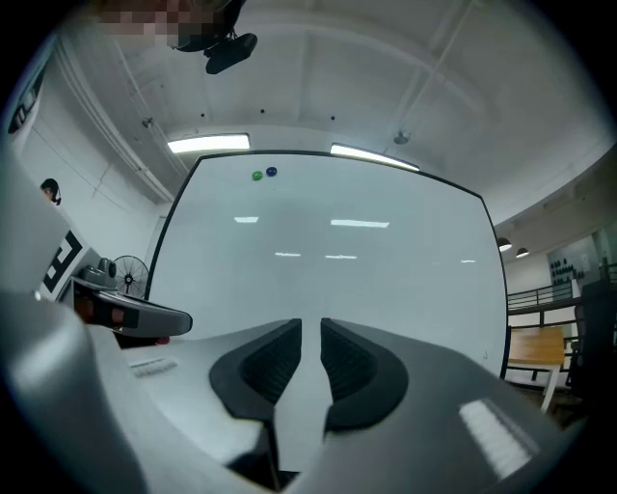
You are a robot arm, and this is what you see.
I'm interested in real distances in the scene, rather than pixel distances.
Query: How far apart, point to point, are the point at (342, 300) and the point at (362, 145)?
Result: 238.5 cm
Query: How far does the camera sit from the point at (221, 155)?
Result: 38.3 cm
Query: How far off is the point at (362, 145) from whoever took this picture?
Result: 186.0 cm
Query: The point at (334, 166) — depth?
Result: 37.0 cm
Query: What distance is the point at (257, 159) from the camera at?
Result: 37.3 cm
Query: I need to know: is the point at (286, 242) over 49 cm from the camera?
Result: no
